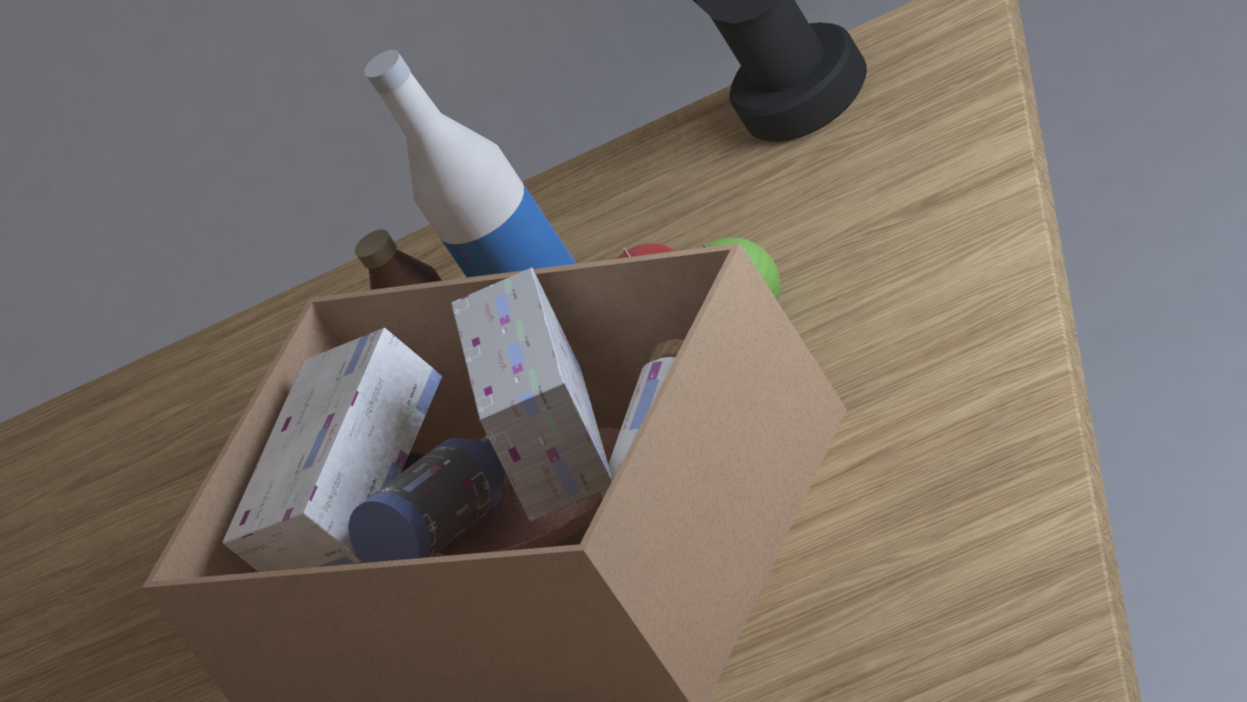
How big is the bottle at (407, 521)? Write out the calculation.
Actual span ~ 13.0 cm
Edges: (359, 558), (496, 454)
Span in the image = sqrt((496 - 359)**2 + (558 - 454)**2) = 172 px
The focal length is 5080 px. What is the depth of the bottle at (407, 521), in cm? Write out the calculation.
Depth = focal length * actual span / span in the image = 5080 * 13.0 / 172 = 384.0 cm
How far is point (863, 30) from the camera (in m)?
4.076
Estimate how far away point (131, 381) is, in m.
4.236
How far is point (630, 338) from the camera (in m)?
3.732
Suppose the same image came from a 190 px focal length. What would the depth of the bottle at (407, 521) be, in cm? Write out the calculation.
Depth = focal length * actual span / span in the image = 190 * 13.0 / 172 = 14.4 cm
